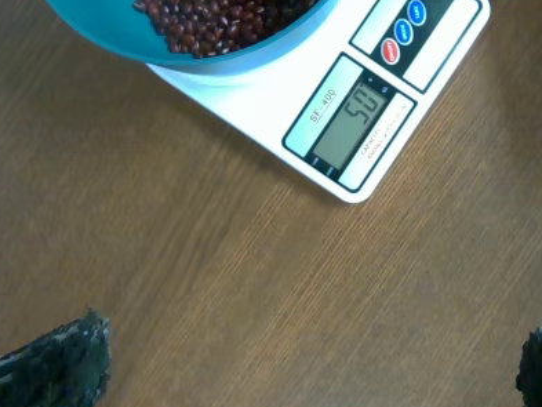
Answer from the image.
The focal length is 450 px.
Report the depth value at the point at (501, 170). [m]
0.264 metres
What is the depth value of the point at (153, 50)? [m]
0.257 metres
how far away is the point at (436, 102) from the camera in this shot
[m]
0.274 metres
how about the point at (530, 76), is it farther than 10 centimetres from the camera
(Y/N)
Y
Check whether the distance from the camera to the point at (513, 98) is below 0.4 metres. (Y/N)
Y
